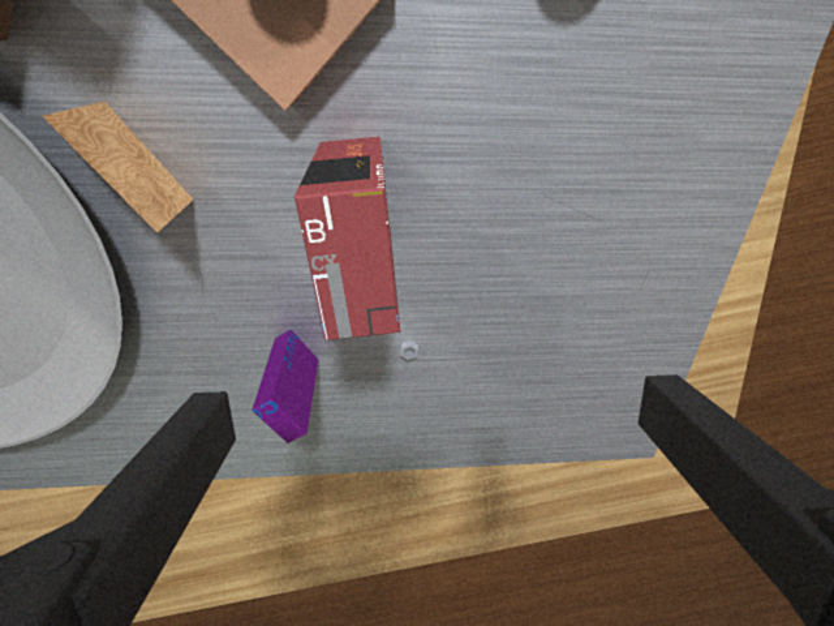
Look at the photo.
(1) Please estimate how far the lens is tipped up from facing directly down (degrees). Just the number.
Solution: 31
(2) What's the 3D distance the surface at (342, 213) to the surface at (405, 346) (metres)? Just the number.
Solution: 0.14
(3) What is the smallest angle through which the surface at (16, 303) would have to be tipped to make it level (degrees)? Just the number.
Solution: 0
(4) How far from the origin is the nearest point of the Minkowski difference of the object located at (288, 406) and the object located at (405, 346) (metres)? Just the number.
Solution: 0.05
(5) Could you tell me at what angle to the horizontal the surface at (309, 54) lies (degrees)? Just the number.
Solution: 0
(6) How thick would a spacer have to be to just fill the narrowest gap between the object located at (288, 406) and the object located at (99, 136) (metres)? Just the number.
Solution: 0.08
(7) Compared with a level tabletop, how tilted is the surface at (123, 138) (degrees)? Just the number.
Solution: 90
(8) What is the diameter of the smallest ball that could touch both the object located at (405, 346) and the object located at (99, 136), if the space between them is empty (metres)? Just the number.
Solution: 0.14
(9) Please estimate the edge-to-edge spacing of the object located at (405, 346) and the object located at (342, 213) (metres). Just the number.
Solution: 0.06
